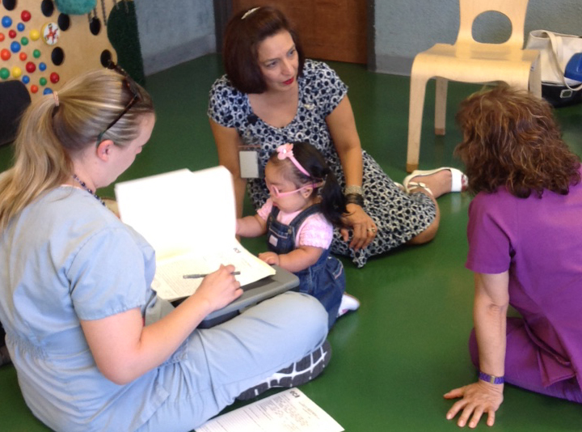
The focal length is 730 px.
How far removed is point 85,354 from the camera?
1470 mm

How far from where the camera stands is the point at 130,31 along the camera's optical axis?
4137 mm

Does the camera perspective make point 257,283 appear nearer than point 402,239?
Yes

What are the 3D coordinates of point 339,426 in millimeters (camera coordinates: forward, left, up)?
(1667, -111, -478)

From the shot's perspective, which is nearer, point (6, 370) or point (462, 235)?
point (6, 370)

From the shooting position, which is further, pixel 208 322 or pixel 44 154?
pixel 208 322

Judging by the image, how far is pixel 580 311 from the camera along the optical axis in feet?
5.08

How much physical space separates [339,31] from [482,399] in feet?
10.9

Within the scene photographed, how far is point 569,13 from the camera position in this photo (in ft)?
12.1

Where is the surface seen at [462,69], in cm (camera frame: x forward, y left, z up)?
(285, -67, 57)

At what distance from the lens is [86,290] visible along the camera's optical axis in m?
1.32

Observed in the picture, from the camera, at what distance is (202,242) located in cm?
184

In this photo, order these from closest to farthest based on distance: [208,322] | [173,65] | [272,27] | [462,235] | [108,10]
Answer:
[208,322], [272,27], [462,235], [108,10], [173,65]

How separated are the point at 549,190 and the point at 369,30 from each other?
3049mm

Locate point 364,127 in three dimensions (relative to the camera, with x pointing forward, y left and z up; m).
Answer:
(3.54, -0.35, 0.43)

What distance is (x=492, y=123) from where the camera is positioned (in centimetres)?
144

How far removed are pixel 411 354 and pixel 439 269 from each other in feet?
1.54

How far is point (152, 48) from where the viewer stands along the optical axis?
466cm

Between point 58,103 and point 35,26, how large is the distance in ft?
7.98

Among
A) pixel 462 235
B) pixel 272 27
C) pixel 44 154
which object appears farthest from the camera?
pixel 462 235

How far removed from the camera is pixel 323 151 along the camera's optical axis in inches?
95.4

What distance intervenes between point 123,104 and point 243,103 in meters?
0.96

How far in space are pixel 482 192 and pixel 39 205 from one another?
880mm
